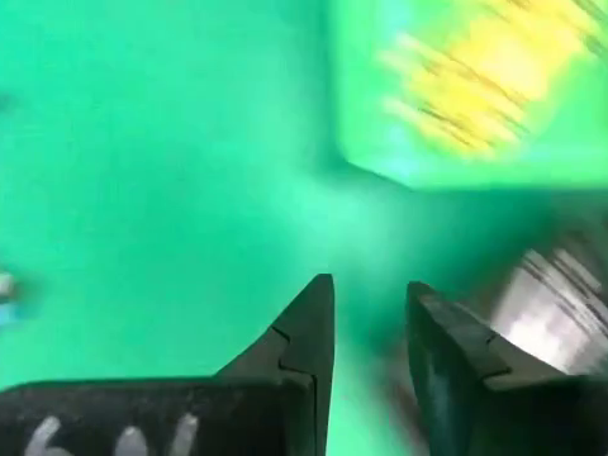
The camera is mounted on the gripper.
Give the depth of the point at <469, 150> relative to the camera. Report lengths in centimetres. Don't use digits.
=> nineteen centimetres
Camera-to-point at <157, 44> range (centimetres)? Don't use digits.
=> eighteen centimetres
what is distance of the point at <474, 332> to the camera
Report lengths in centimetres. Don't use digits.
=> seven centimetres
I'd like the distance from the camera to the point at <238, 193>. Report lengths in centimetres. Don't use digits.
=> nineteen centimetres
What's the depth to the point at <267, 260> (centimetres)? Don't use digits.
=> twenty centimetres
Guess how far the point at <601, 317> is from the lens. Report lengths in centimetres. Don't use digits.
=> twenty-two centimetres
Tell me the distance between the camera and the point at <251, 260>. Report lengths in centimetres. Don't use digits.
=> nineteen centimetres
